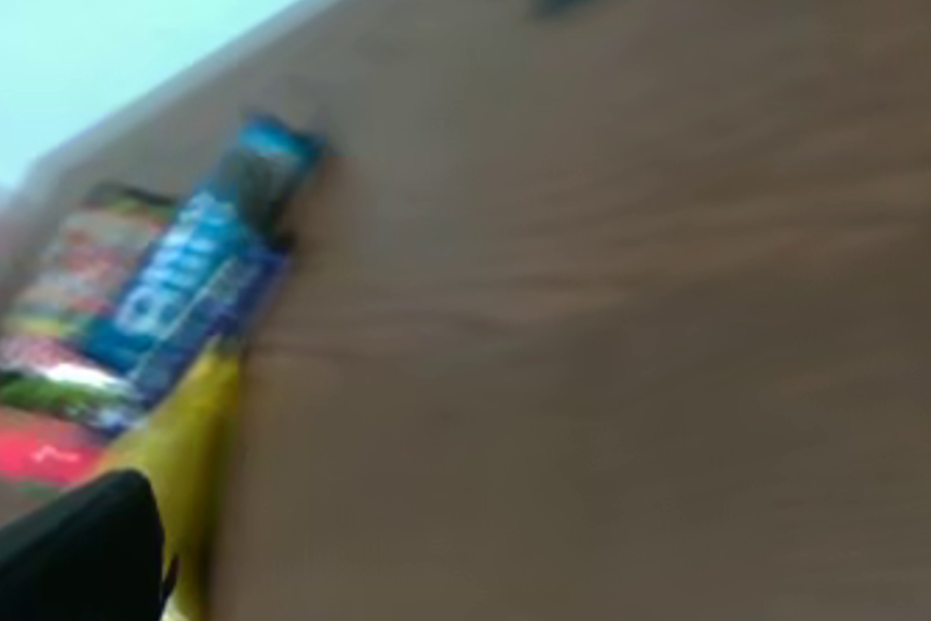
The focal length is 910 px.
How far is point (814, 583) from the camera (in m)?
0.240
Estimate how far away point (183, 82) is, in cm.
81.5
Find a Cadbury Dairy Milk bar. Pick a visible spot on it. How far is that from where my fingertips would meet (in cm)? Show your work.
Where the fingertips would meet: at (585, 541), depth ≈ 9.5 cm
Cadbury Dairy Milk bar: at (225, 222), depth ≈ 51.6 cm
Forward = object depth − fingertip depth = 51.6 − 9.5 = 42.1 cm
Right of the fingertips ≈ -20.6 cm
Down from the fingertips ≈ -2.6 cm
Total distance = √(forward² + right² + down²) = √(42.1² + (-20.6)² + (-2.6)²) = 46.9 cm
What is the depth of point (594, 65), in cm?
42.7
